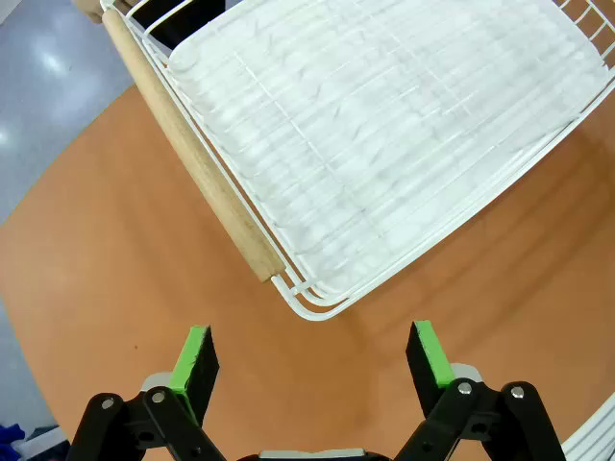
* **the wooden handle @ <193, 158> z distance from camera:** 17.6 centimeters
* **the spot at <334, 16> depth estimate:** 31.9 centimeters
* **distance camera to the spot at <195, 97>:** 32.5 centimeters
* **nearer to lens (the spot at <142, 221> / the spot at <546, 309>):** The spot at <546, 309>
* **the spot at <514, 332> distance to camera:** 26.7 centimeters
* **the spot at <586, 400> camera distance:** 24.3 centimeters
